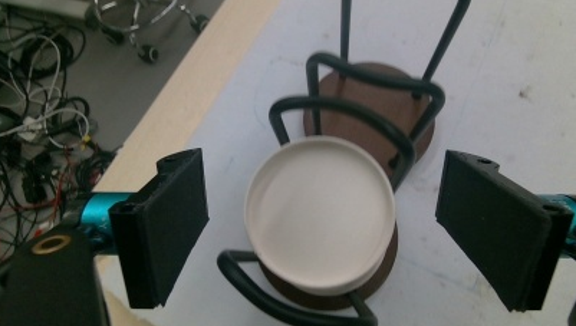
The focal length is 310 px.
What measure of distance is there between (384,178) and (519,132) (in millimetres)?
208

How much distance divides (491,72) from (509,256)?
25.2cm

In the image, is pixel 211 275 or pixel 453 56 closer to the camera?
pixel 211 275

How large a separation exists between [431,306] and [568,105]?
199 millimetres

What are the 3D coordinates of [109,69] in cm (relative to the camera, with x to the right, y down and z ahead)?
(-66.2, -34.7, 116.6)

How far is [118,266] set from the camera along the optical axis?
0.255 metres

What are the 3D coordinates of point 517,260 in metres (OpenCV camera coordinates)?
(0.053, 0.022, 0.070)

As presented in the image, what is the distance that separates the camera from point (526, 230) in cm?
6.7

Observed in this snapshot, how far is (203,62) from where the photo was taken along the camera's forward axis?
33.5 centimetres

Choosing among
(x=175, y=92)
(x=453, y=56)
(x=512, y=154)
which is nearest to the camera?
(x=512, y=154)

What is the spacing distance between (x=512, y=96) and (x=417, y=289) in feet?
0.588

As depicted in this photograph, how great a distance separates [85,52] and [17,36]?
318 mm

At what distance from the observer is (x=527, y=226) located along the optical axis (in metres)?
0.067

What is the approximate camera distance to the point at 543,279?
66 mm

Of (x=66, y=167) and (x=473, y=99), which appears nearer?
(x=473, y=99)

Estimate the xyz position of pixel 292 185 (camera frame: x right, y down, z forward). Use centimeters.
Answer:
(0.2, 0.8, 11.5)

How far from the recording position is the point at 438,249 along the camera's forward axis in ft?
0.741

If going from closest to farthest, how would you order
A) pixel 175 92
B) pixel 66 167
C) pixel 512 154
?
pixel 512 154, pixel 175 92, pixel 66 167

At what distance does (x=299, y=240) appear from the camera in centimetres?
10.7

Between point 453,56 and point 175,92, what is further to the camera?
point 175,92

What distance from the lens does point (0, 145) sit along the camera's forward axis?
3.556 ft

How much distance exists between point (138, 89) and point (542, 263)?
1242 millimetres

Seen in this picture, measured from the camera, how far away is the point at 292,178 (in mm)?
116
